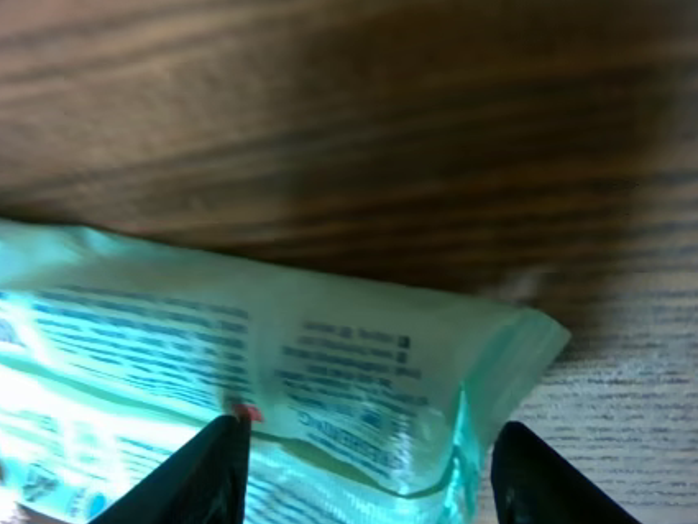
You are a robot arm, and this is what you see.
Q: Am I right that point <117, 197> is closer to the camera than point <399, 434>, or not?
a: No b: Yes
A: a: No
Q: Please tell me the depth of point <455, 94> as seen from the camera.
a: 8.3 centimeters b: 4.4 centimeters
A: a: 8.3 centimeters
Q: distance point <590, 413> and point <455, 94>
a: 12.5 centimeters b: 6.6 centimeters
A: b: 6.6 centimeters
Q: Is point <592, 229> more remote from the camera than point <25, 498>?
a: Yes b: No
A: b: No
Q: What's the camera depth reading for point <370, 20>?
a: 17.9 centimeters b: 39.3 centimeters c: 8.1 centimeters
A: c: 8.1 centimeters
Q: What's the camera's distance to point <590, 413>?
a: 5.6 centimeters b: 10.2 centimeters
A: b: 10.2 centimeters
